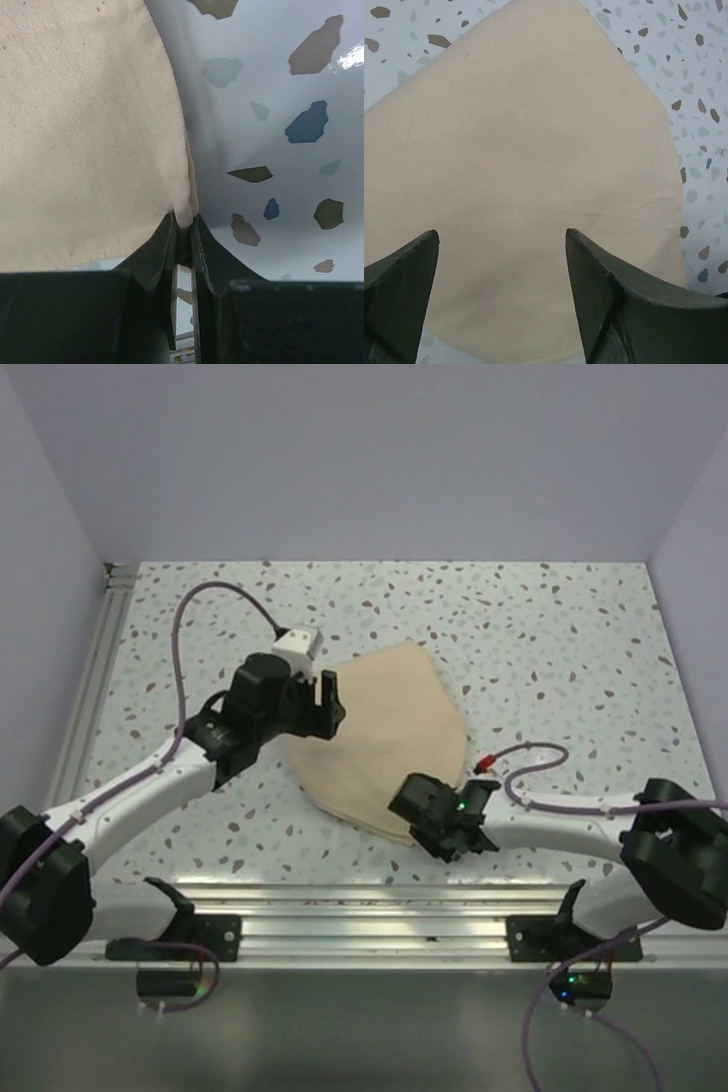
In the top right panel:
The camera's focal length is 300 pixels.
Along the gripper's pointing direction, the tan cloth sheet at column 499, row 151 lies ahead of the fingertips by 14.2 centimeters.
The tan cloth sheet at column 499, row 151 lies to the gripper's left.
